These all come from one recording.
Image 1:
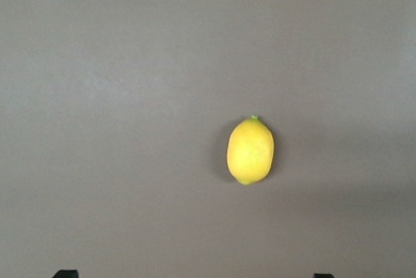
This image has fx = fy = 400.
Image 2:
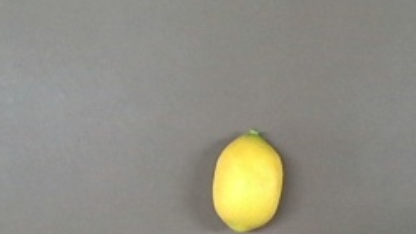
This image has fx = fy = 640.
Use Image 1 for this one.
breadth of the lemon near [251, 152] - 64 mm.
